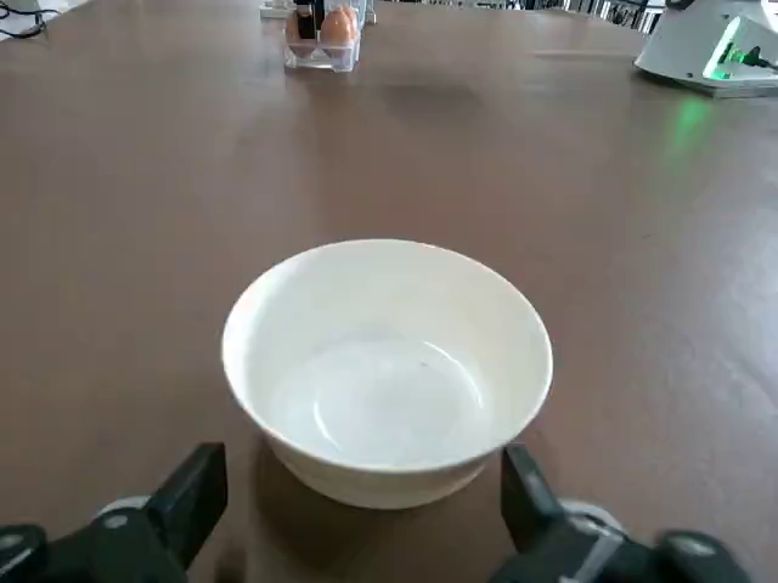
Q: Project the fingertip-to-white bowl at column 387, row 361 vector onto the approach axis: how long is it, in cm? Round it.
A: The along-axis distance from the fingertips to the white bowl at column 387, row 361 works out to 5cm.
